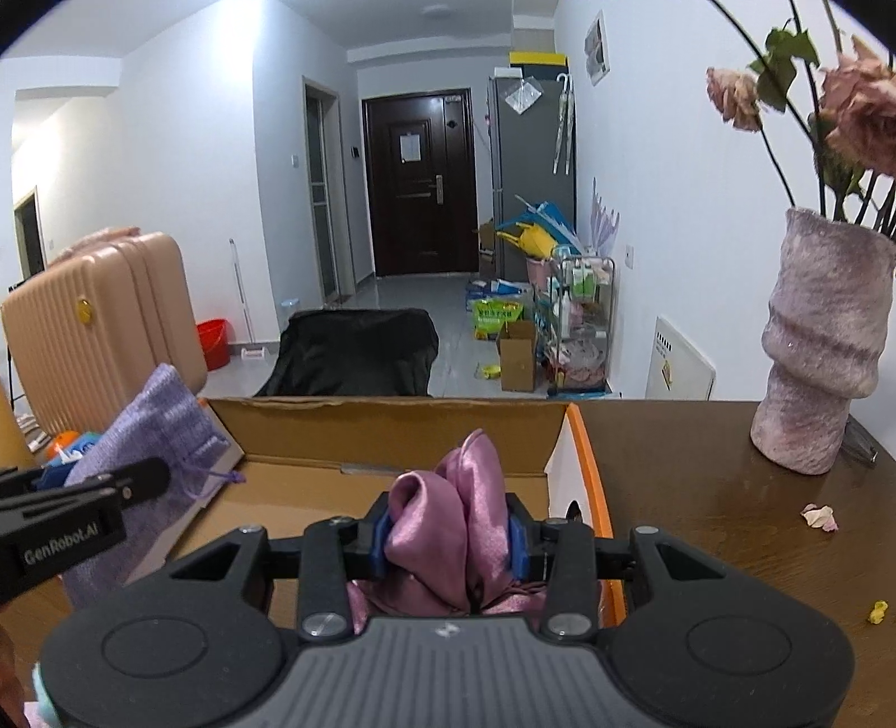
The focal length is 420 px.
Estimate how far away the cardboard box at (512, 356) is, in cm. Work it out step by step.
Real size ≈ 17.0 cm
Edges: (499, 356), (534, 356)
Size in the image = 534 - 499 = 35 px
Depth = focal length × real size / size in the image = 420 × 17.0 / 35 = 204.0 cm
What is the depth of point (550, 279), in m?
2.14
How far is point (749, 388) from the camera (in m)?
0.72
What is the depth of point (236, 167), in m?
2.10
